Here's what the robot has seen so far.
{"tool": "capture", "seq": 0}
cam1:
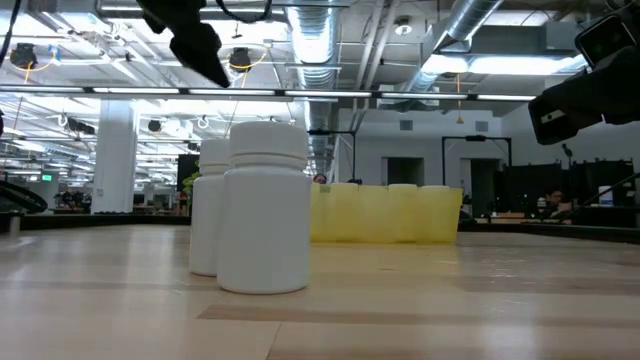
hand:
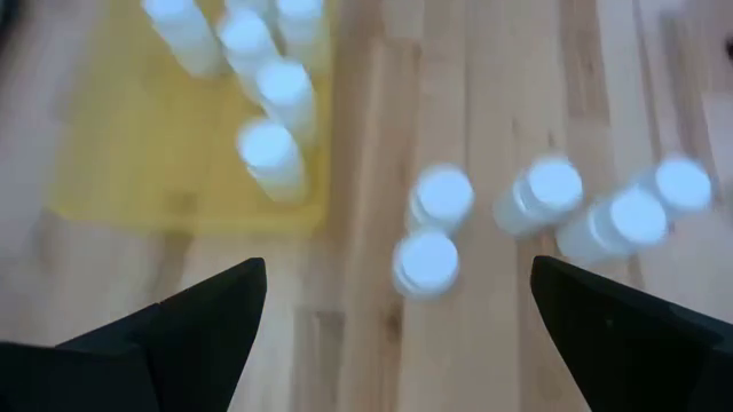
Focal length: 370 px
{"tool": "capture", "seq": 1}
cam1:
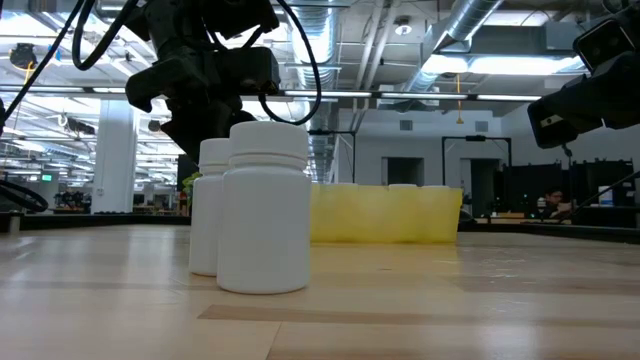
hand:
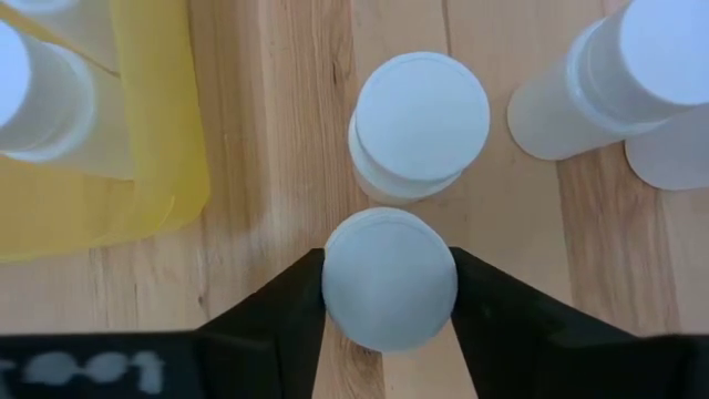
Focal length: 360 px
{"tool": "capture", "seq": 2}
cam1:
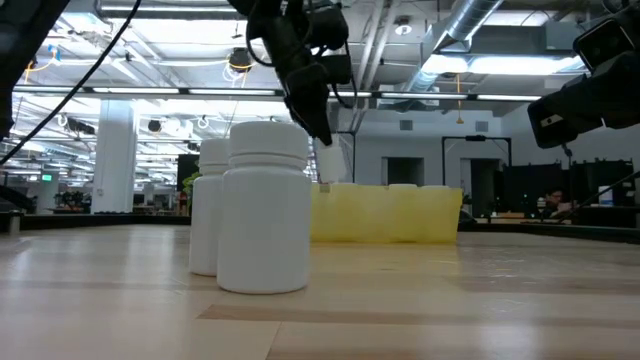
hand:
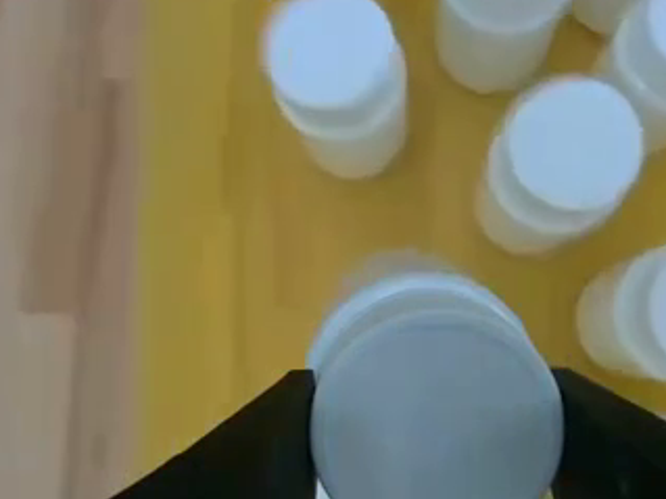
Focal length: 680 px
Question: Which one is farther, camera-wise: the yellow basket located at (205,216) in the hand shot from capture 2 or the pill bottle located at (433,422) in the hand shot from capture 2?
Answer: The yellow basket.

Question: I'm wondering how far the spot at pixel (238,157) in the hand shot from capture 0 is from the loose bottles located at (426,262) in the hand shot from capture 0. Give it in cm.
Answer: approx 19.3 centimetres

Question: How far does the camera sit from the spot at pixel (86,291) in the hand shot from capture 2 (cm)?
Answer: The depth is 26.1 centimetres.

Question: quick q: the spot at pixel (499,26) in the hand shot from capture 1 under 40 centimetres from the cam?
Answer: Yes.

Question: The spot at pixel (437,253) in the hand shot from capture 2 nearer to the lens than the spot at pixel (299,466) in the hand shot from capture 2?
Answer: No.

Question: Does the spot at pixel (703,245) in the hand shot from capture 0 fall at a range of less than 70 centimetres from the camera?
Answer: Yes.

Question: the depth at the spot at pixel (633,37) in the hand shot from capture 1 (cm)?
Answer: Roughly 9.6 centimetres from the viewpoint.

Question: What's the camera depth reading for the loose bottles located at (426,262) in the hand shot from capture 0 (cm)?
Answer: About 22.6 centimetres.

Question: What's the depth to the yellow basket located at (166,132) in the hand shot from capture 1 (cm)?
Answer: About 12.8 centimetres.

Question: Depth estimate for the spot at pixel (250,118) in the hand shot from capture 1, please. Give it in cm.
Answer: About 16.8 centimetres.

